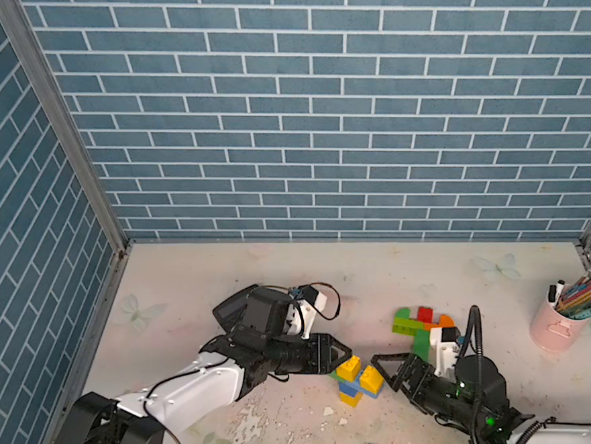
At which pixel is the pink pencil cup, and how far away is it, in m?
(555, 331), 0.983 m
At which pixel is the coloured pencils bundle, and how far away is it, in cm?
(580, 300), 96.6 cm
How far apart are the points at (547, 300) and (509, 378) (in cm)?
17.4
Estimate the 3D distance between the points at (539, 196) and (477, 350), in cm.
65.4
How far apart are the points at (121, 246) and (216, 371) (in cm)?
78.1
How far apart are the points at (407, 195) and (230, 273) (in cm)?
45.7
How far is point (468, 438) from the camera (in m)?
0.710
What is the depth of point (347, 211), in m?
1.201
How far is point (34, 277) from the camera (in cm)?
92.7
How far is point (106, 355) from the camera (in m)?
1.040
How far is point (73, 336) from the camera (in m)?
1.059
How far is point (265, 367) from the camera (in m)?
0.707
